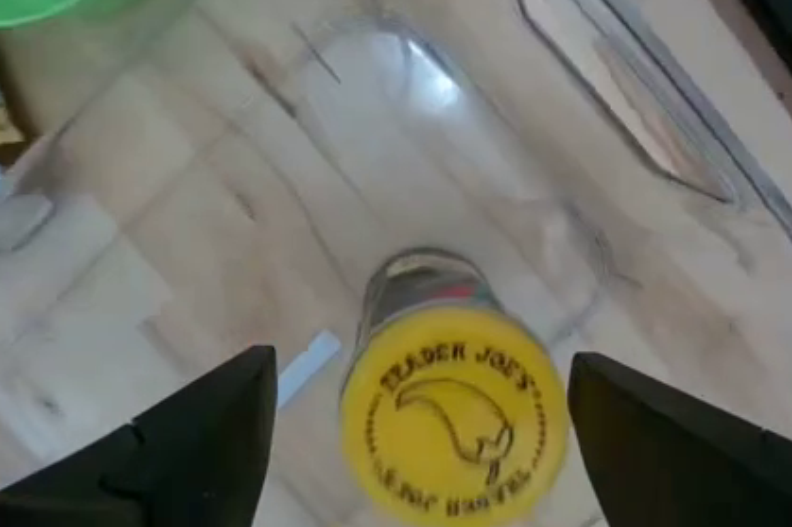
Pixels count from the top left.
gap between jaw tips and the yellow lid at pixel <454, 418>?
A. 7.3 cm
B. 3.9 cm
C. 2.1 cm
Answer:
C
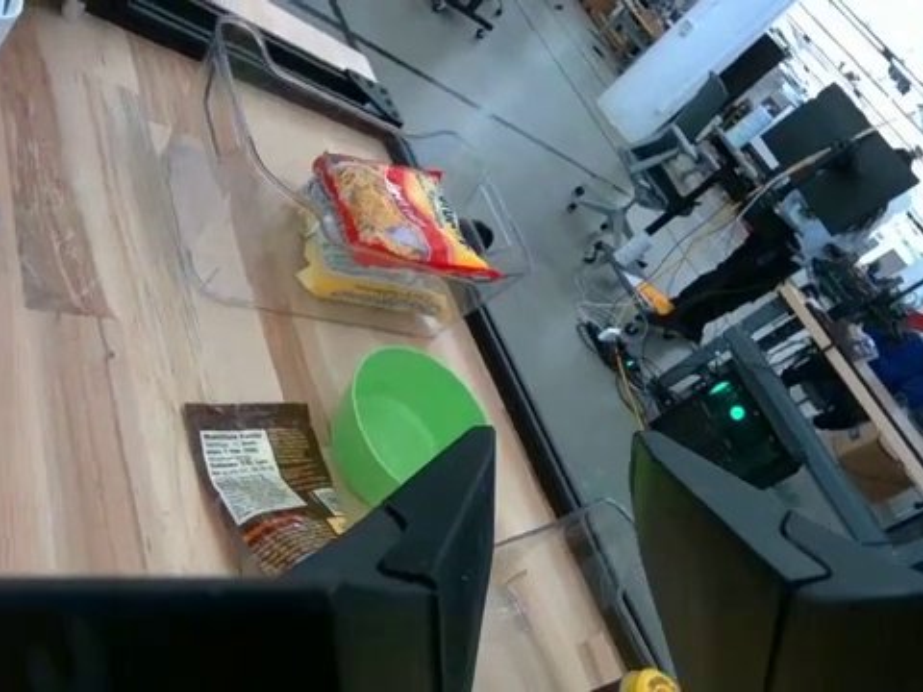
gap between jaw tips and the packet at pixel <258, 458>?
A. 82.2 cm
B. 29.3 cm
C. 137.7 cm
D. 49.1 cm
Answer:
B
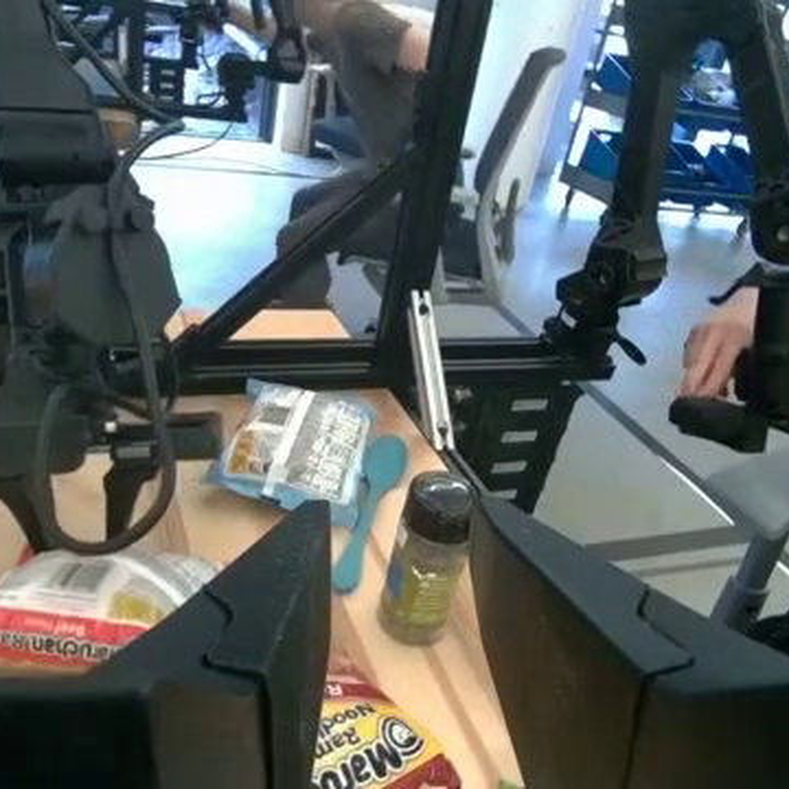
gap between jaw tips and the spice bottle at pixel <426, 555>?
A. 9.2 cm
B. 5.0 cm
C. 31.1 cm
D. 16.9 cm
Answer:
C
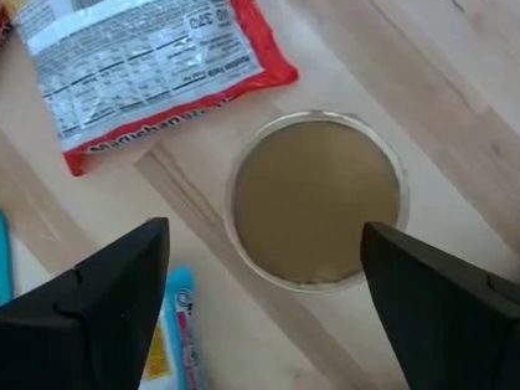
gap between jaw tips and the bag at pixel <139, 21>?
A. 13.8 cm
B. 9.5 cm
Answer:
A
